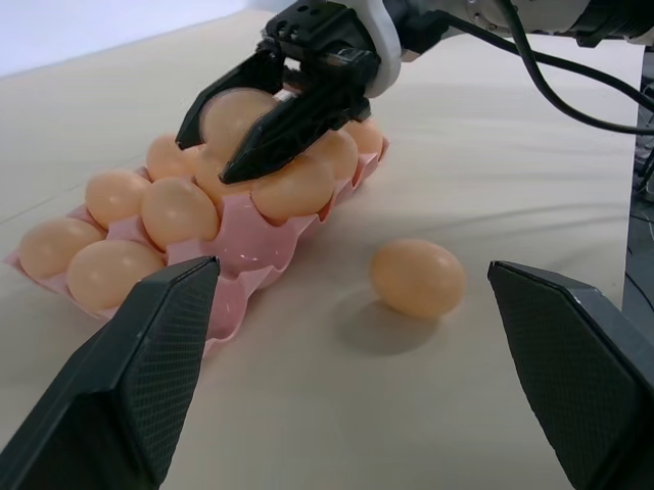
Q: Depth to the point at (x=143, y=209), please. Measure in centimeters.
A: That's 20.1 centimeters.
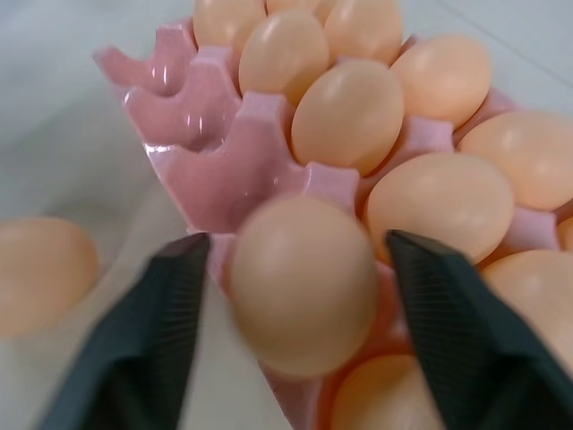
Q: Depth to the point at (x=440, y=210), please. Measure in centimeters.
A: That's 9.7 centimeters.
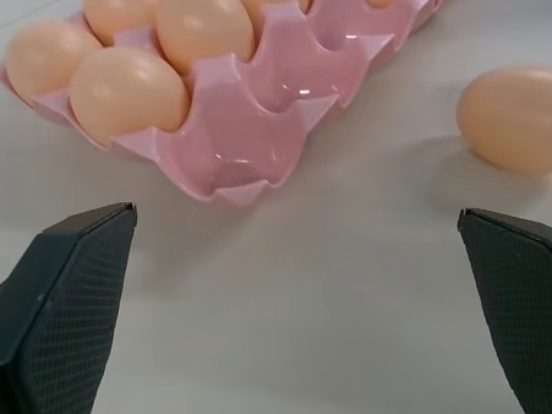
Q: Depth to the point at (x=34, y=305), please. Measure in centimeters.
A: That's 6.1 centimeters.
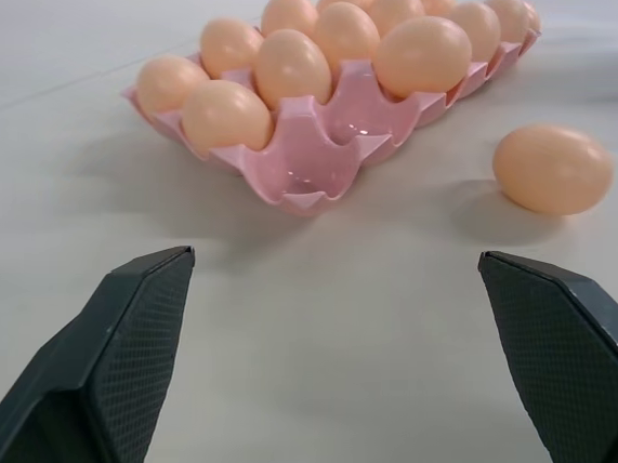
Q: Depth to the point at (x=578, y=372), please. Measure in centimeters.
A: That's 6.6 centimeters.
